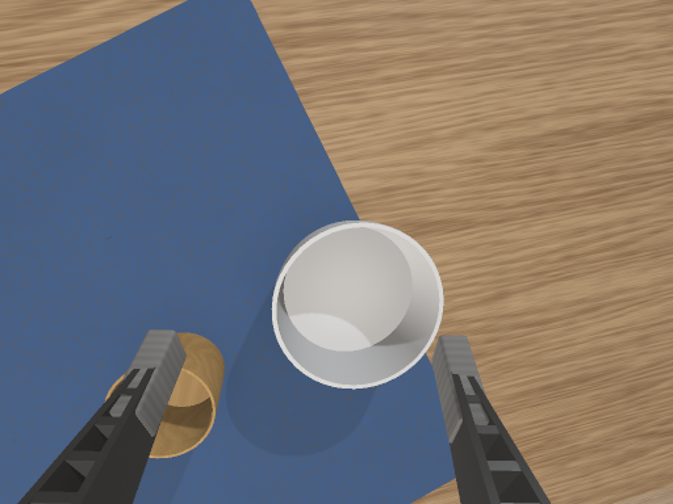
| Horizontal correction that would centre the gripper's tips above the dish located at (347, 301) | 4.8 cm |
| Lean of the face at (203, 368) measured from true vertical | 3 degrees |
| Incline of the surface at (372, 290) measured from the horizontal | 0 degrees |
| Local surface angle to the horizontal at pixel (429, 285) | 87 degrees |
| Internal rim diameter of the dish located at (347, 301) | 10.5 cm |
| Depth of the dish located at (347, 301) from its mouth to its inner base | 4.0 cm |
